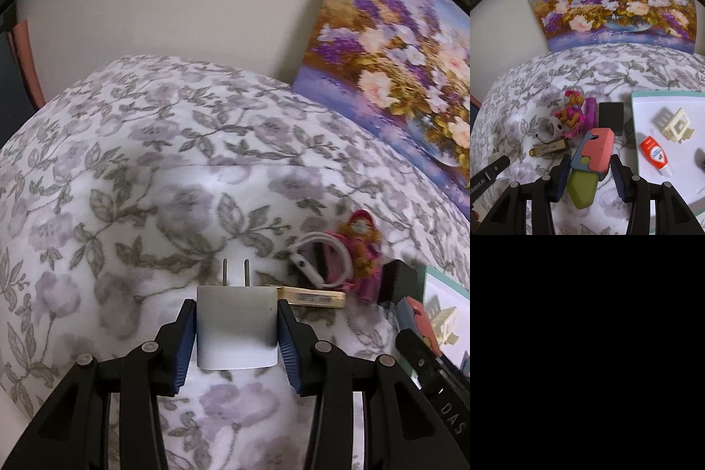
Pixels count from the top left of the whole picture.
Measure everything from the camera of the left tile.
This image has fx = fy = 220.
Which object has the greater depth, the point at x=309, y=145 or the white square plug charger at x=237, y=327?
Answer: The point at x=309, y=145.
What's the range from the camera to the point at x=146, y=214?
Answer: 21.7 centimeters.
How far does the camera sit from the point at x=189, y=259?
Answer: 20.3 centimeters.
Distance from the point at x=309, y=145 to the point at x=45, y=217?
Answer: 37.4 centimeters.
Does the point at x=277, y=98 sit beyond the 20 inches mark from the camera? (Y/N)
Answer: N.
